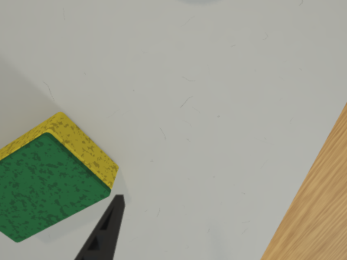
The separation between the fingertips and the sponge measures 17.8 cm.
